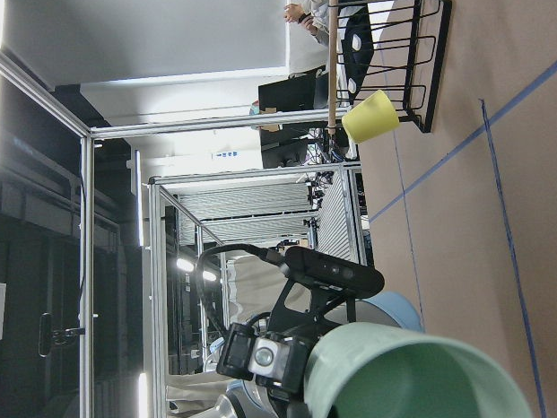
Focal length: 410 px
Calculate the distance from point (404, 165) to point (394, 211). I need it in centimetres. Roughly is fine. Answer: About 15 cm.
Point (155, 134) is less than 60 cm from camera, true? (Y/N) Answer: N.
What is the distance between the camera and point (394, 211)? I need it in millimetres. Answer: About 1054 mm.
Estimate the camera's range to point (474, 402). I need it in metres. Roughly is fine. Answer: About 0.24 m.
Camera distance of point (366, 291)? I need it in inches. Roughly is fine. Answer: About 13 in.
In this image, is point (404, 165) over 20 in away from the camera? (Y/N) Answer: Y.
